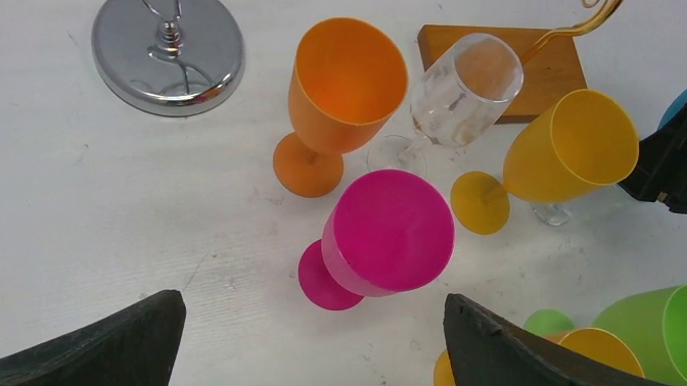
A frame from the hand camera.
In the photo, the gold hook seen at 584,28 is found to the right of the gripper.
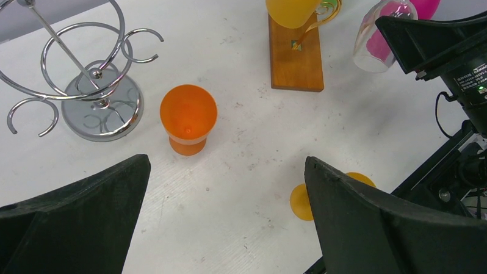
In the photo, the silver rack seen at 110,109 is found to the left of the gripper.
